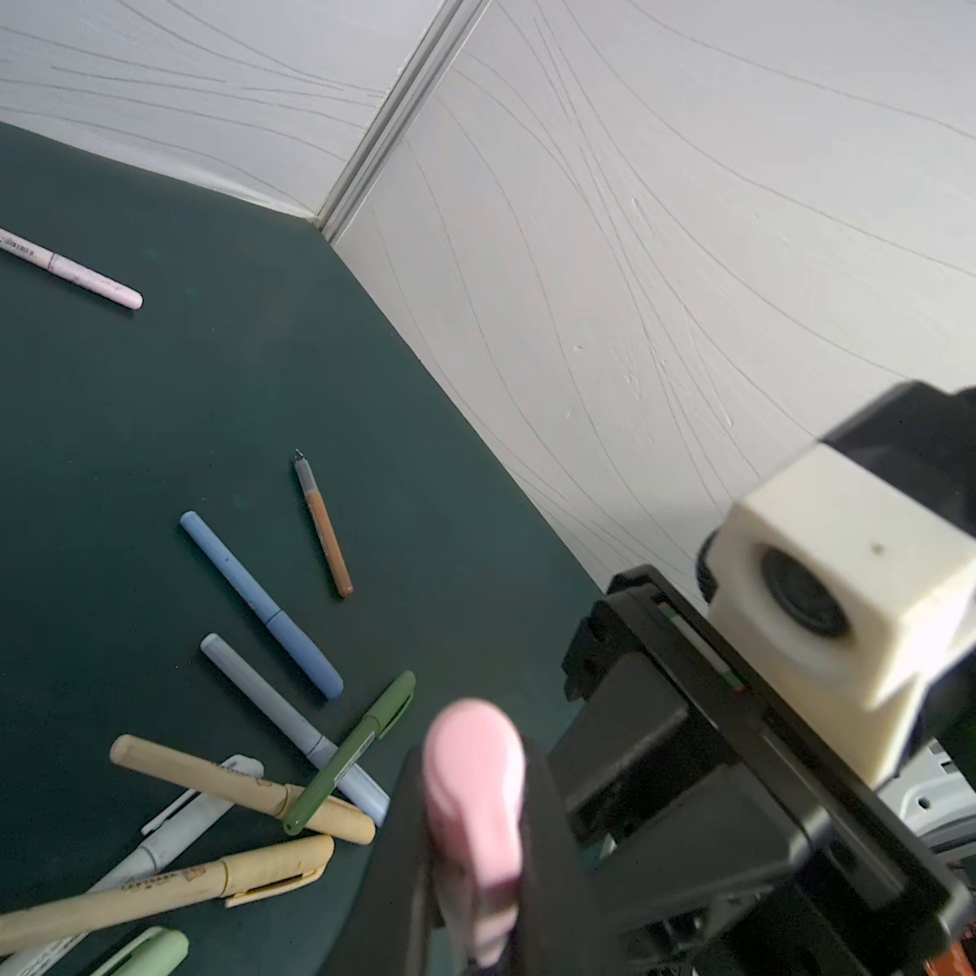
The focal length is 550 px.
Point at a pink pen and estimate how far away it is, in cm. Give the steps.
Pixel: (472, 764)
Edge pixels: (430, 833), (520, 833)
Apparent span = 520 - 430 = 90 px
Physical span ≈ 1.2 cm
Depth = focal length * physical span / apparent span = 550 * 1.2 / 90 = 7.3 cm
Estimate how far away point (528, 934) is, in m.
0.06
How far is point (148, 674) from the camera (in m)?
0.27
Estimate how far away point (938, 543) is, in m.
0.08
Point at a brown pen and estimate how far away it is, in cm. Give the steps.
Pixel: (303, 469)
Edge pixels: (297, 452), (347, 595)
Apparent span = sqrt((347 - 297)^2 + (595 - 452)^2) = 151 px
Physical span ≈ 11.8 cm
Depth = focal length * physical span / apparent span = 550 * 11.8 / 151 = 43.0 cm
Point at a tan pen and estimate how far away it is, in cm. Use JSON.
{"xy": [266, 872], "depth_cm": 23.8}
